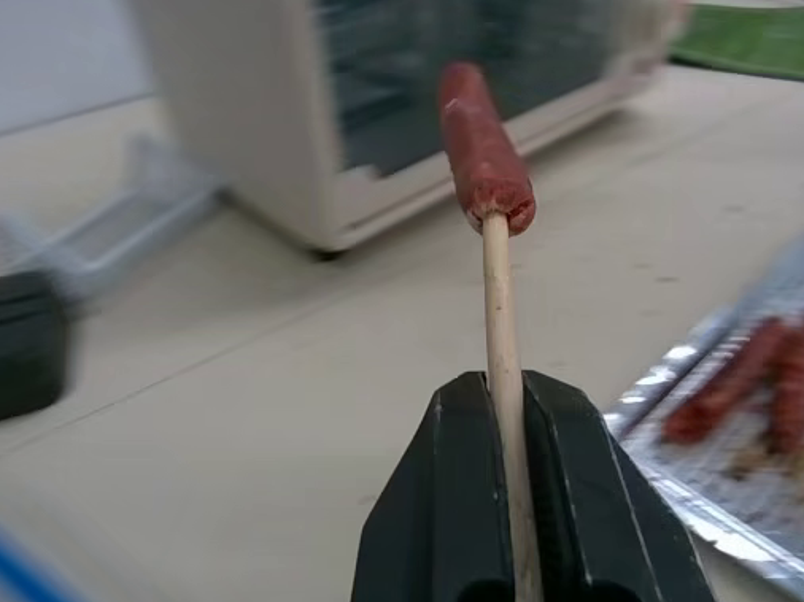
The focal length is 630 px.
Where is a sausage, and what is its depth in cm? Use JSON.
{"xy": [487, 169], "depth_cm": 12.6}
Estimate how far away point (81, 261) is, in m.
0.385
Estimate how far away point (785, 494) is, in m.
0.226
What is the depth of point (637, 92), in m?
0.435
